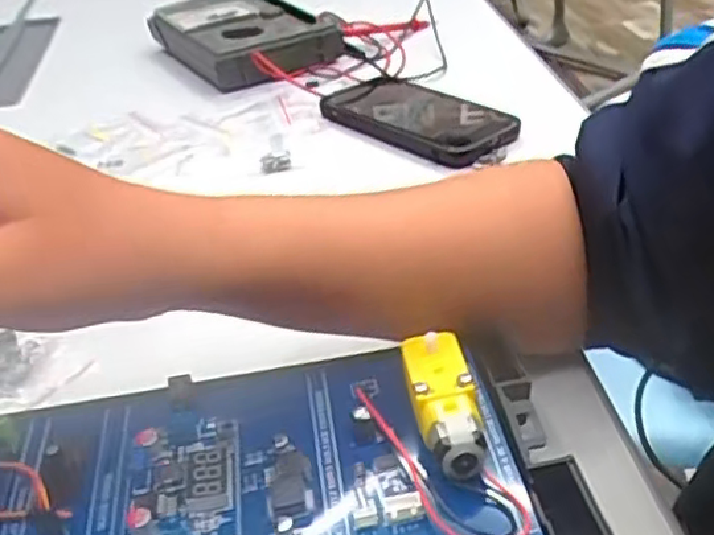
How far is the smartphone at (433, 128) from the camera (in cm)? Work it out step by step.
Edge pixels: (333, 92), (504, 147)
Physical span parallel to the image plane ≈ 13.7 cm
Span in pixels = √((504 - 333)² + (147 - 92)²) = 180 px
Focal length ≈ 810 px
Distance from the camera = focal length · physical span / span in pixels = 810 · 13.7 / 180 = 61.6 cm
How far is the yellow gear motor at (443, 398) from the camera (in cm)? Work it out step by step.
Edge pixels: (429, 332), (467, 480)
Physical span parallel to the image plane ≈ 5.8 cm
Span in pixels = √((467 - 429)² + (480 - 332)²) = 153 px
Distance from the camera = focal length · physical span / span in pixels = 810 · 5.8 / 153 = 30.7 cm
